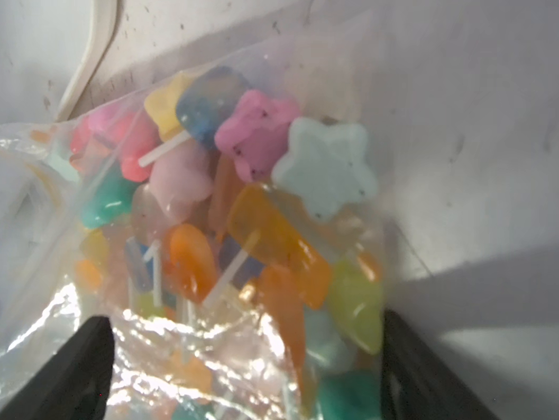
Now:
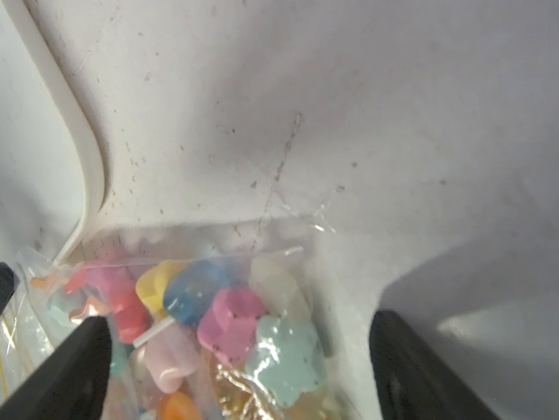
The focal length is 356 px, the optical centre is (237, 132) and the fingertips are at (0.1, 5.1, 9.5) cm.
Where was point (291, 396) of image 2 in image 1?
[328, 206]
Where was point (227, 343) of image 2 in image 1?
[251, 149]
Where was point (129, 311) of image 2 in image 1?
[134, 137]
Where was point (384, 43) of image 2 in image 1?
out of view
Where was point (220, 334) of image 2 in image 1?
[243, 136]
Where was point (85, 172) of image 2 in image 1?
out of view
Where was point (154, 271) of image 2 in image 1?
[167, 85]
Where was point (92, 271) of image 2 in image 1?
[97, 113]
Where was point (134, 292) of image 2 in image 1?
[141, 111]
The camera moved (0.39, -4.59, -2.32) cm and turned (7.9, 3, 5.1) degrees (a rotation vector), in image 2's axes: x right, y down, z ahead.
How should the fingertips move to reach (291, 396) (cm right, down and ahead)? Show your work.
Same point in image 1: (328, 206)
Lens distortion: small, but non-square pixels can throw off triangulation
Depth by eye ~ 11.3 cm
Right of the camera ~ 1.7 cm
Down from the camera ~ 7.8 cm
Offset = (right, down, depth) - fingertips = (1.7, 7.8, 11.3) - (0.1, 5.1, 9.5) = (1.6, 2.7, 1.8) cm
If I closed now, would that point be between the fingertips? no
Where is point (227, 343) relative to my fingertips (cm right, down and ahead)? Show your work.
Same point in image 1: (251, 149)
Lens distortion: small, but non-square pixels can throw off triangulation
Depth by eye ~ 12.1 cm
Right of the camera ~ -0.3 cm
Down from the camera ~ 6.7 cm
Offset = (right, down, depth) - fingertips = (-0.3, 6.7, 12.1) - (0.1, 5.1, 9.5) = (-0.4, 1.6, 2.6) cm
If I closed now, would that point be between the fingertips? no
